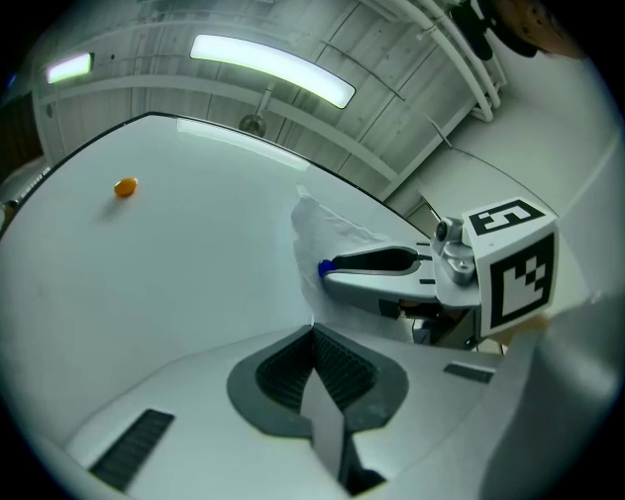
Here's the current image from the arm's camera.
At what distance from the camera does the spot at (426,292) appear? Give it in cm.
About 9.2 cm.
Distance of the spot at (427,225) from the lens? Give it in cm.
Close to 140.9 cm.
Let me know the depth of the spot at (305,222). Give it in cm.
20.4 cm from the camera.
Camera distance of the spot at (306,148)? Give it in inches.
51.4 in, roughly.
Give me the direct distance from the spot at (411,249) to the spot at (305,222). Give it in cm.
Just about 13.6 cm.
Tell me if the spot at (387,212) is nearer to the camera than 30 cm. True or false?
False.
